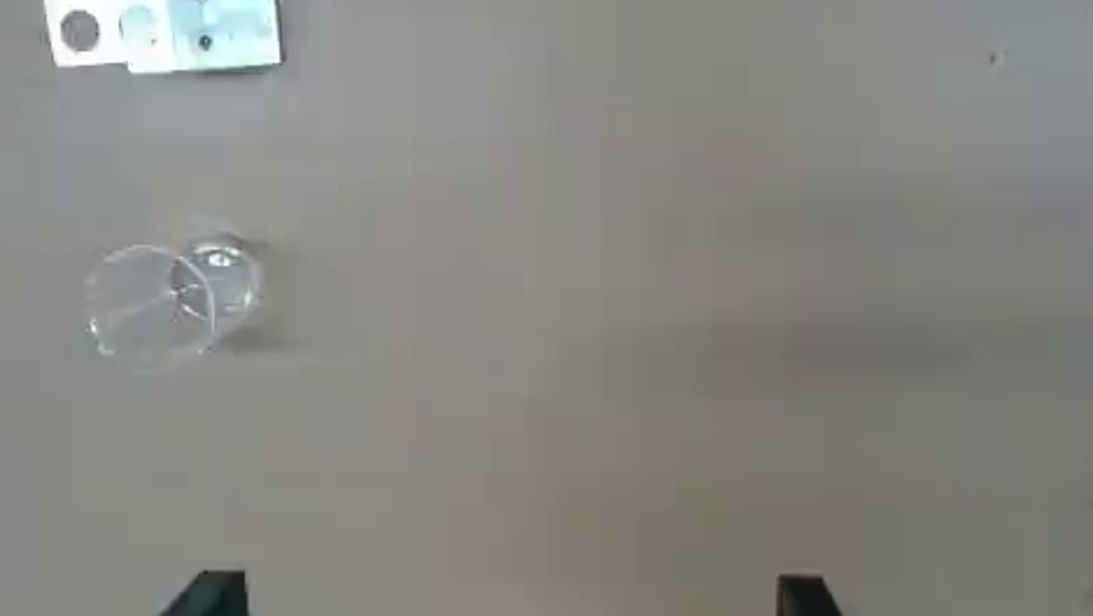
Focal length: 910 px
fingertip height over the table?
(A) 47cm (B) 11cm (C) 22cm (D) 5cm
A
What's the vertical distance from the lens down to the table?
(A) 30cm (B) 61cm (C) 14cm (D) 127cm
B
